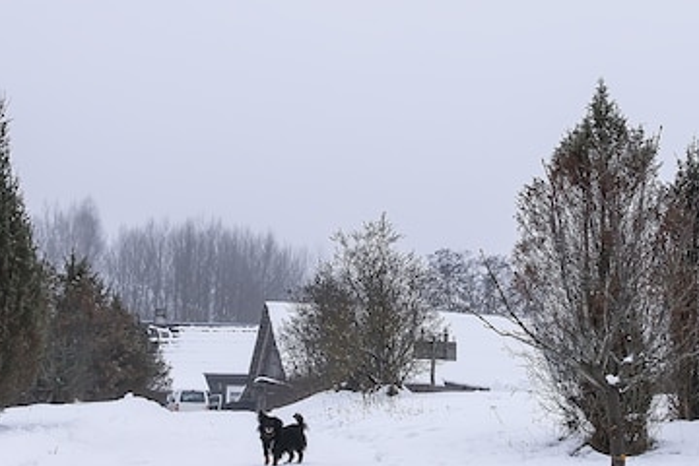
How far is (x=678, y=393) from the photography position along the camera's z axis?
14.4m

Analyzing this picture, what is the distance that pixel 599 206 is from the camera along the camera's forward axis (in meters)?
12.3

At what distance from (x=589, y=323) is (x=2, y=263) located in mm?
10118

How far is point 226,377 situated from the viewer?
54.1m

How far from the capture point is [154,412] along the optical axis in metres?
22.1

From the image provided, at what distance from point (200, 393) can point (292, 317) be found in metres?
17.6

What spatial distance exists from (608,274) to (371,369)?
16.0 meters

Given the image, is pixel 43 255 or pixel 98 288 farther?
pixel 98 288

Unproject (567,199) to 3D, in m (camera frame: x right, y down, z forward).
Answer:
(3.05, -0.47, 12.68)

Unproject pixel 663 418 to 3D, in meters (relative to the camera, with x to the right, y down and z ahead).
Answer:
(4.62, 2.73, 13.30)

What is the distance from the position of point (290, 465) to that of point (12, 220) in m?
6.77

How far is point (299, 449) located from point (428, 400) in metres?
9.74

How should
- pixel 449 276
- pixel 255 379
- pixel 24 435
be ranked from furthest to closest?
pixel 449 276 → pixel 255 379 → pixel 24 435

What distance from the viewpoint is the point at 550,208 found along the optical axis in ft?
41.4

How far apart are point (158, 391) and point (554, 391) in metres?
24.1

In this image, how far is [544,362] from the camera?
13576 mm

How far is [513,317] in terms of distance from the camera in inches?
421

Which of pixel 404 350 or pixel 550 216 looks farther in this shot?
pixel 404 350

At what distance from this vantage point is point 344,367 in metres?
26.8

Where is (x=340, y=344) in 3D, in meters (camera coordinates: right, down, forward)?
(-0.25, 3.25, 26.69)

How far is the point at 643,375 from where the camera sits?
989cm

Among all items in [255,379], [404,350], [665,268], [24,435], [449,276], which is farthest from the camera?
[449,276]

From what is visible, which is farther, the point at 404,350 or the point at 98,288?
the point at 98,288
